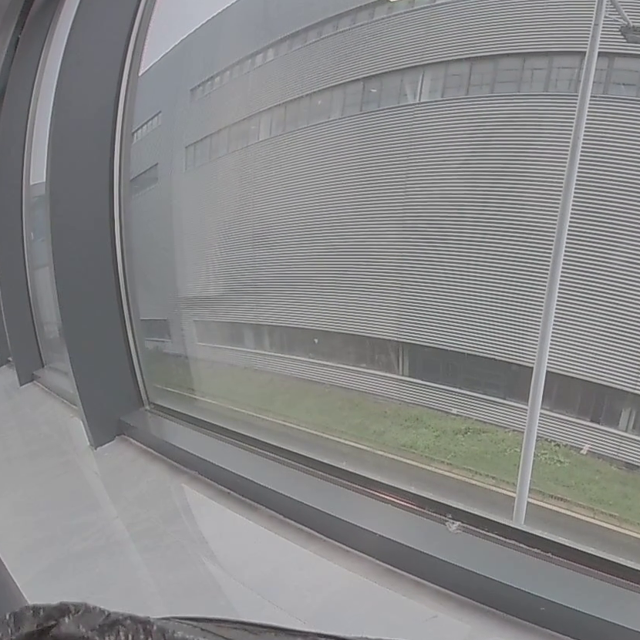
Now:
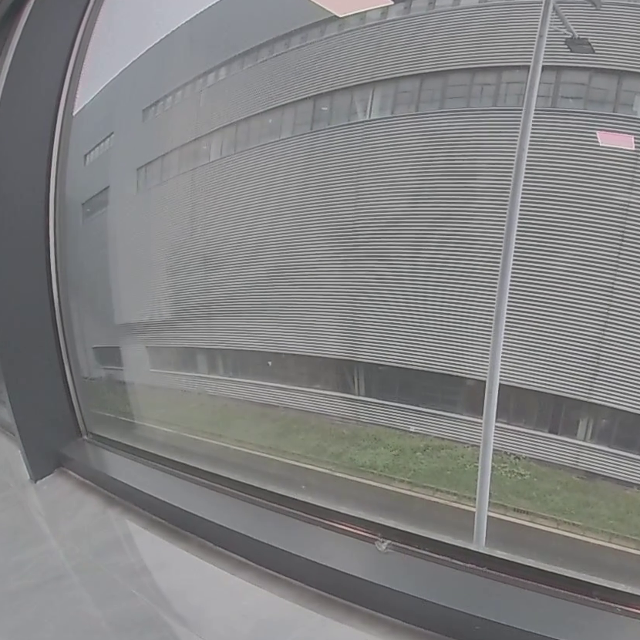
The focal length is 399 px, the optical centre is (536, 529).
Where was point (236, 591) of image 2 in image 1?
[308, 562]
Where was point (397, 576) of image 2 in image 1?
[469, 556]
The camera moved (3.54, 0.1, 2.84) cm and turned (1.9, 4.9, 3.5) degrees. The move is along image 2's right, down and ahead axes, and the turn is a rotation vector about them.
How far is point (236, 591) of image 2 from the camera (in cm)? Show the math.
Match in image 1: (308, 562)
Lens distortion: too large to triangulate
Depth by eye ≈ 40.1 cm
